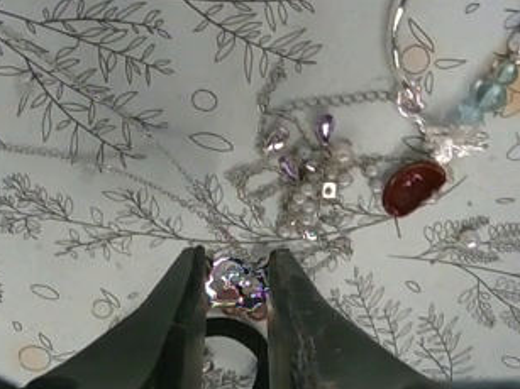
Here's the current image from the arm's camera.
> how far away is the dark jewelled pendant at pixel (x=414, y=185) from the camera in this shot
17.9 cm from the camera.
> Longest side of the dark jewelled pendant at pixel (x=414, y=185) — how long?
Around 1.8 cm long.
